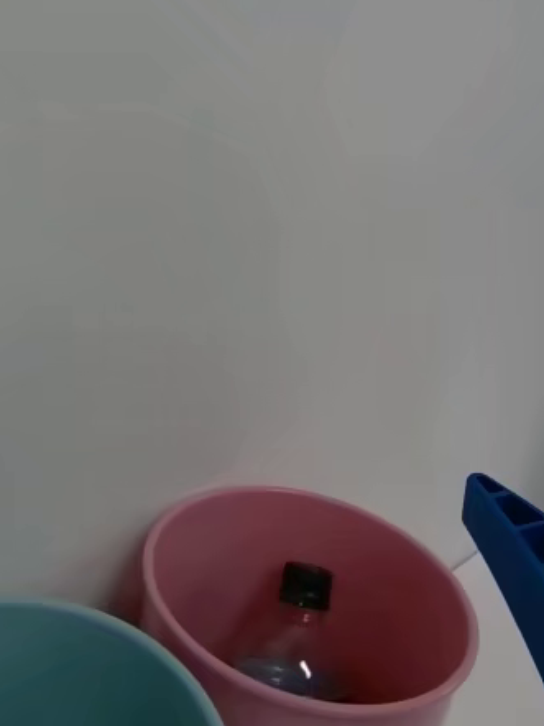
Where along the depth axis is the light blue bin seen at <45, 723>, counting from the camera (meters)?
Estimated at 0.271m.
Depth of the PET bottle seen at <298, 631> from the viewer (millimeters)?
Roughly 425mm from the viewpoint.
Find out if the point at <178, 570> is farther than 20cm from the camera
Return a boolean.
true
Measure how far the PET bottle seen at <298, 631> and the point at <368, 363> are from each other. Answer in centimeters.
18.3cm or so.
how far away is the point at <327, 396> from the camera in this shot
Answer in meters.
Somewhere near 0.444m.
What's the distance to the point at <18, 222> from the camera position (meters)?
Estimated at 0.240m.
